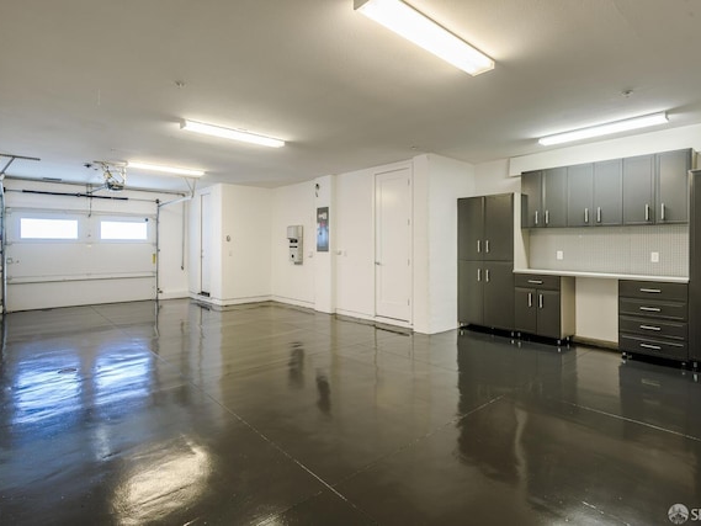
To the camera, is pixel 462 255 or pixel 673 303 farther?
pixel 462 255

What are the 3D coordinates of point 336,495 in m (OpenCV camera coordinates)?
(-0.07, 1.24, 2.11)

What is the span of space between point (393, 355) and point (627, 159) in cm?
376

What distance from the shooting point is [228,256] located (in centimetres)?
907

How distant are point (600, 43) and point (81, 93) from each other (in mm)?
4389

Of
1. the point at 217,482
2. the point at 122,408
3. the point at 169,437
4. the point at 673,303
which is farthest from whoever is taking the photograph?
the point at 673,303

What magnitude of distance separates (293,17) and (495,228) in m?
4.46

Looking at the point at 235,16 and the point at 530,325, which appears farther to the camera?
the point at 530,325

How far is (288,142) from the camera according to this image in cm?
544

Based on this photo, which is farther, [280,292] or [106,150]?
[280,292]

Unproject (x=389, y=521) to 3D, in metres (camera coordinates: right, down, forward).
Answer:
(0.19, 1.25, 1.90)

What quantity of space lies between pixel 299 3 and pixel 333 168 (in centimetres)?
494

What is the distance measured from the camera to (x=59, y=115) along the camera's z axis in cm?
435

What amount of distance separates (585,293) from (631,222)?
46.7 inches

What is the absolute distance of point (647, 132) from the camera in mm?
4798

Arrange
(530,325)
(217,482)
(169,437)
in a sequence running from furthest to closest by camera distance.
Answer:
(530,325) → (169,437) → (217,482)

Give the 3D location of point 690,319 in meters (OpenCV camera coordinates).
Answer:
(3.70, 0.62, 4.23)

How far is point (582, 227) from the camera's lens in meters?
5.34

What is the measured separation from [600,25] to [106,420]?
4.47 meters

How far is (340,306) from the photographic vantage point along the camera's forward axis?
794 cm

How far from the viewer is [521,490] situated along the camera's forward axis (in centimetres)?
214

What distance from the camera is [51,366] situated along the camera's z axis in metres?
4.45

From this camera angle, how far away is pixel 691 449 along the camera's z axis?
2.56 m
